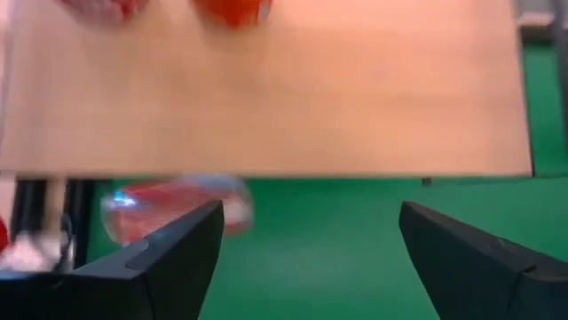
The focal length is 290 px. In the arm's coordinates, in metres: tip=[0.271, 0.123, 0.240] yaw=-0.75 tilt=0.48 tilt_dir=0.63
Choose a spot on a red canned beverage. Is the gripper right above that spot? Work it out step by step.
Red canned beverage: pixel (109, 12)
Where the gripper would land: (276, 202)
Gap right in the image ≈ -0.129 m
Gap up in the image ≈ 0.138 m
Image right, in the arm's axes = (cos(yaw), sin(yaw)) = (cos(-0.75), sin(-0.75)) = (0.732, -0.682)
Image up, in the arm's axes = (-sin(yaw), cos(yaw)) = (0.682, 0.732)
Move = gap right × image right + gap up × image up = -0.129 × (0.732, -0.682) + 0.138 × (0.682, 0.732) = (0.000, 0.189) m
Goal = tip + move = (0.271, 0.123) + (0.000, 0.189) = (0.271, 0.312) m
Length of the move = √(0.000² + 0.189²) = 0.189 m
Lined up (within 0.02 m)? 0.189 ≥ 0.02, so no
